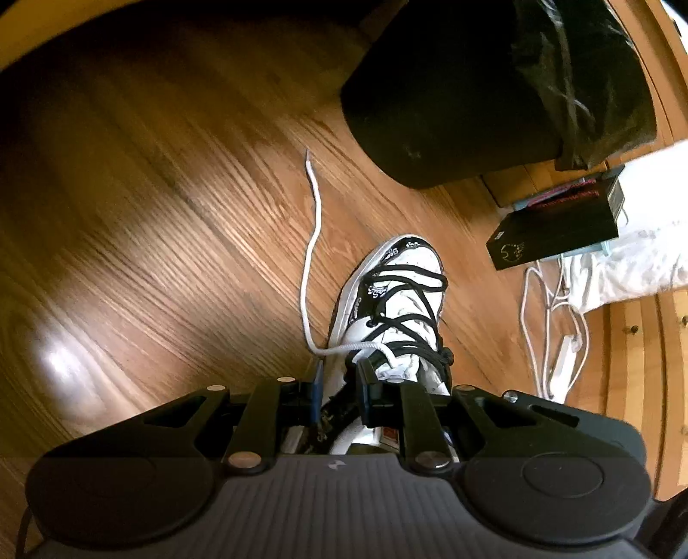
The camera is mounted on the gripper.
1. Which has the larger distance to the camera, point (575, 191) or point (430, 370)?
point (575, 191)
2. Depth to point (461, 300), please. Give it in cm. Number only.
41.9
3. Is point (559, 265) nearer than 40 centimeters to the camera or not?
No.
